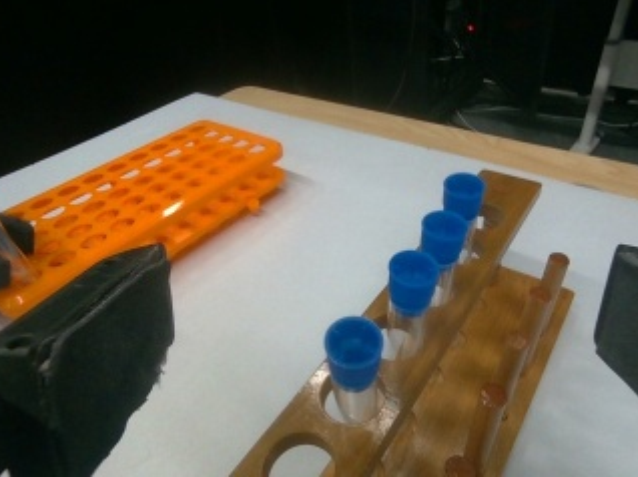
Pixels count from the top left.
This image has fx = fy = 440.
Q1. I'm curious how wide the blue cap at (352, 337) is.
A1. Side to side, the width of the blue cap at (352, 337) is about 14 millimeters.

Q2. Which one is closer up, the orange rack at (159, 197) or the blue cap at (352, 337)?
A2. Checking the orange rack at (159, 197) against the blue cap at (352, 337), the one with less depth is the blue cap.

